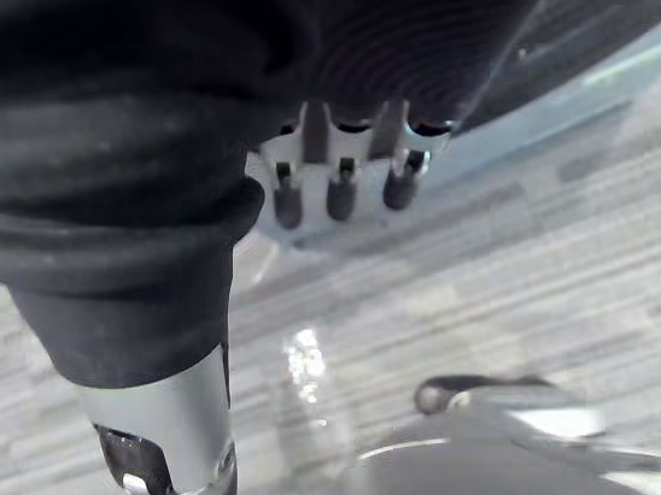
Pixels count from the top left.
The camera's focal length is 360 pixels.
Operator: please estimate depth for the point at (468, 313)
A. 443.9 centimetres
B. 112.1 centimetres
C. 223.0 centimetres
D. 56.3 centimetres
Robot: D. 56.3 centimetres
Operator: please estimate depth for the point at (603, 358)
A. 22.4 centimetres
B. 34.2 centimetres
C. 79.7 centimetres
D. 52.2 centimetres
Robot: D. 52.2 centimetres
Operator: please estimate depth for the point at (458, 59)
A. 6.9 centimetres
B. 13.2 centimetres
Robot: A. 6.9 centimetres
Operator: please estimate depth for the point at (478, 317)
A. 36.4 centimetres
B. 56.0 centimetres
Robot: B. 56.0 centimetres
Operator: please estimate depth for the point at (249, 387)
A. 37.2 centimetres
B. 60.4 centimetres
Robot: B. 60.4 centimetres
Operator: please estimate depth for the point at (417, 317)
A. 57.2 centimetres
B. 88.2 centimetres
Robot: A. 57.2 centimetres
